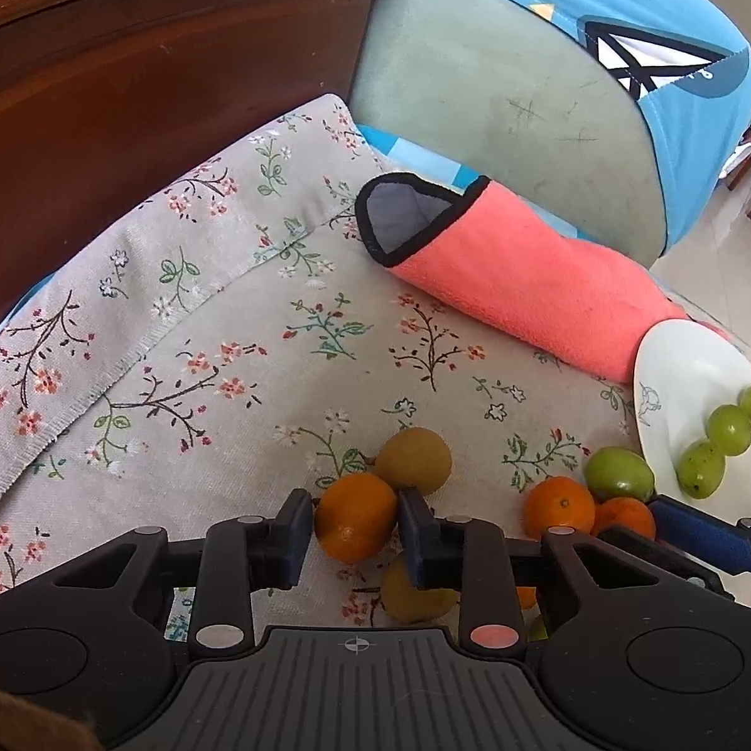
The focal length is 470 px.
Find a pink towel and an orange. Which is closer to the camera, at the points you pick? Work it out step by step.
Pink towel: at (478, 248), depth ≈ 23.8 cm
Orange: at (356, 512), depth ≈ 13.9 cm
Compare the depths: 13.9 < 23.8
Closer: orange
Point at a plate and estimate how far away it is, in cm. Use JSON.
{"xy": [687, 370], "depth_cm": 25.8}
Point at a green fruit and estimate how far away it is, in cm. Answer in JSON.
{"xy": [614, 473], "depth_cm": 19.1}
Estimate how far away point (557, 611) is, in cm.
7.7
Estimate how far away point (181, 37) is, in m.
0.161
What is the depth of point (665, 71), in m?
0.230
